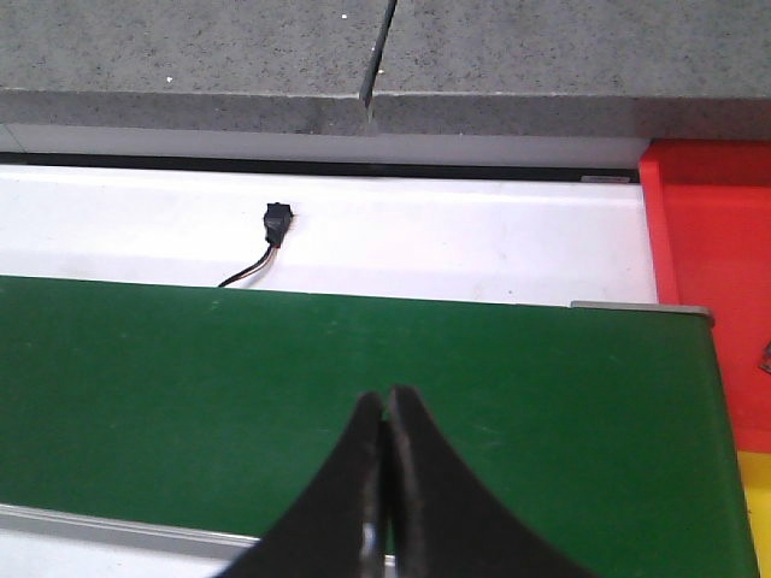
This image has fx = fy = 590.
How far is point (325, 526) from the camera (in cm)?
6.9
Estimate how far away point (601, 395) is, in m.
0.322
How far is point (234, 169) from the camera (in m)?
0.566
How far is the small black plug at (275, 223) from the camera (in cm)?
53.2
